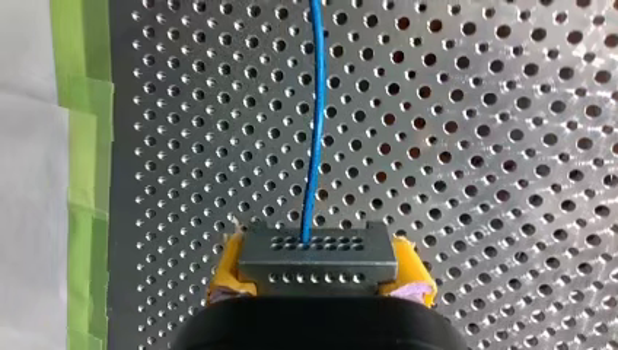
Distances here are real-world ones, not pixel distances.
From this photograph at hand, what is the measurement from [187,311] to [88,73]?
0.209 m

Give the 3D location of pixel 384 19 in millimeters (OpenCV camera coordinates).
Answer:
(47, -107, 282)

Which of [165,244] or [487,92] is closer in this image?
[487,92]

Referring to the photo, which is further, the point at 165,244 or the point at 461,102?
the point at 165,244

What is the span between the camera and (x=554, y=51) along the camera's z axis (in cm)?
26.6

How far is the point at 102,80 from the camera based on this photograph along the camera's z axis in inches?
13.44

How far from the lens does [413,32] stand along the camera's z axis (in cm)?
27.9

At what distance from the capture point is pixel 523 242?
0.297 m

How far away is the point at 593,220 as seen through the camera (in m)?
0.283

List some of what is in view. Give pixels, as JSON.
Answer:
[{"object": "blue cable", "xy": [318, 124]}, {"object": "grey connector", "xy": [318, 254]}]

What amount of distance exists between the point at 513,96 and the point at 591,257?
118 mm

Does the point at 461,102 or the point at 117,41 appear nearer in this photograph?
the point at 461,102

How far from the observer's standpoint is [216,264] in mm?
359

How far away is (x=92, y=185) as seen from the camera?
36.9cm

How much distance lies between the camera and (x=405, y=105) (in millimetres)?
297

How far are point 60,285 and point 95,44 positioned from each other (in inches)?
8.77

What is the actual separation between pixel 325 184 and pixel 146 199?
0.151 metres

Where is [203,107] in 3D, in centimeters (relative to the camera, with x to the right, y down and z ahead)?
(-8.0, -6.0, 32.7)
